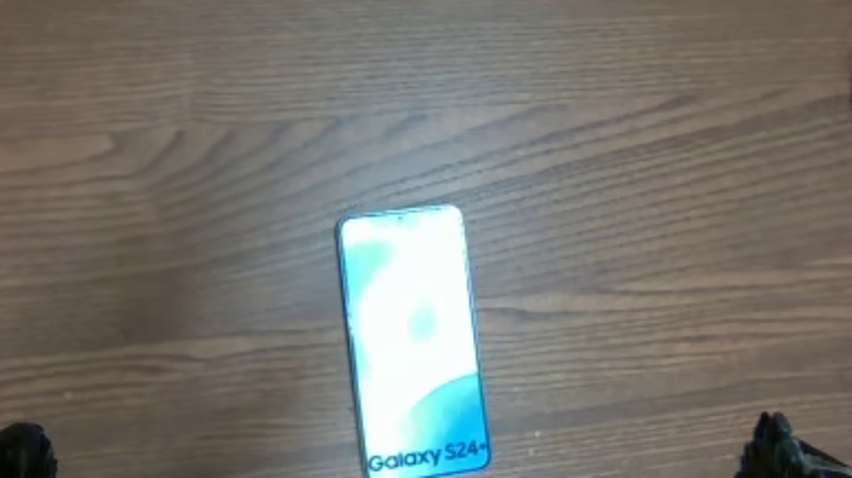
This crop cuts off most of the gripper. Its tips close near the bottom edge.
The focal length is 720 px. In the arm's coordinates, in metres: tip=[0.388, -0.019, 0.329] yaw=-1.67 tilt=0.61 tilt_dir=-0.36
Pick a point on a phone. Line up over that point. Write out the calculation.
Phone: at (410, 313)
Where the gripper would land: (307, 344)
Error right in the picture ≈ 0.059 m
Error up in the picture ≈ 0.019 m
Picture right, in the arm's axes = (cos(yaw), sin(yaw)) = (cos(-1.67), sin(-1.67)) = (-0.099, -0.995)
Picture up, in the arm's axes = (-sin(yaw), cos(yaw)) = (0.995, -0.099)
Move = error right × picture right + error up × picture up = 0.059 × (-0.099, -0.995) + 0.019 × (0.995, -0.099) = (0.013, -0.061) m
Target = tip + move = (0.388, -0.019) + (0.013, -0.061) = (0.401, -0.080) m
Distance to move = √(0.013² + (-0.061)²) = 0.062 m
Lined up before the move (within 0.02 m)? 0.062 ≥ 0.02, so no
